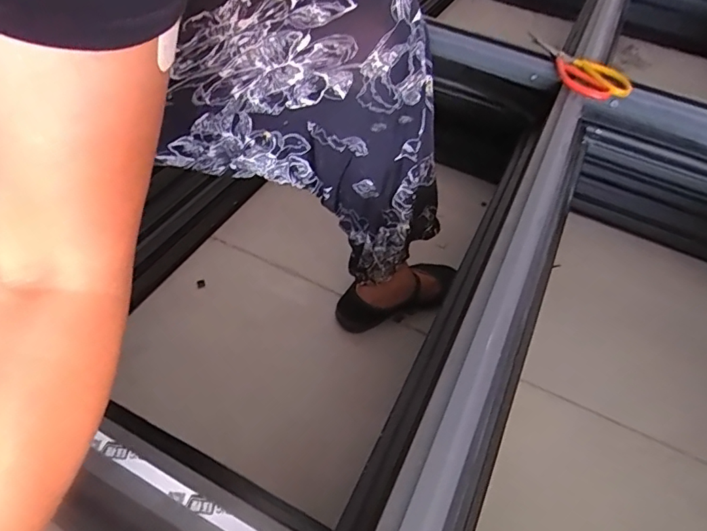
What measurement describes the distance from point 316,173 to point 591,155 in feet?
2.099

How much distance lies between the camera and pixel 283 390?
29.54 inches

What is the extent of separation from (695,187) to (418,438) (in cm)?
81.4

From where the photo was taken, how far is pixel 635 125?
671 mm

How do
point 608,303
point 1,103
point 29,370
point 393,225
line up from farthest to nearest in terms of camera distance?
point 608,303 > point 393,225 > point 29,370 > point 1,103

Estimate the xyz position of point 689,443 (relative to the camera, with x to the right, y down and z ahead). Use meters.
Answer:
(0.514, 0.271, 0.743)

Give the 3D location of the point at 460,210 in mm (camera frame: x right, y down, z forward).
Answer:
(242, -125, 1103)

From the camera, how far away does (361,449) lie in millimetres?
685

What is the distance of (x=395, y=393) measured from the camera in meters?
0.739

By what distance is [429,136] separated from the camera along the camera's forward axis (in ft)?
2.108

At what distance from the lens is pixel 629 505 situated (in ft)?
2.251

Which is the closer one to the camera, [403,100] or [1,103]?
[1,103]

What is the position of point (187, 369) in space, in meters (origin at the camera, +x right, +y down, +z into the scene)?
(-0.256, 0.160, 0.751)

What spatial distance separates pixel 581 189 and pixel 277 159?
0.855m

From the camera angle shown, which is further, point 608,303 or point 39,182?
point 608,303

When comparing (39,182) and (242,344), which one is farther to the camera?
(242,344)

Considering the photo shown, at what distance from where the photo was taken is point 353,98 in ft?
1.696

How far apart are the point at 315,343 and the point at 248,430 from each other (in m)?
0.179

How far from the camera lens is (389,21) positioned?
49.2 cm

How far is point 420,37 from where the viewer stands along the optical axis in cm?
51.5

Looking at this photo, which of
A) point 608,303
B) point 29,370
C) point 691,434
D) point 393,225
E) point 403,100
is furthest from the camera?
point 608,303

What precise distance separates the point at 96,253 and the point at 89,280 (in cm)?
1.4

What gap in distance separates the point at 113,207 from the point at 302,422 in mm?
551
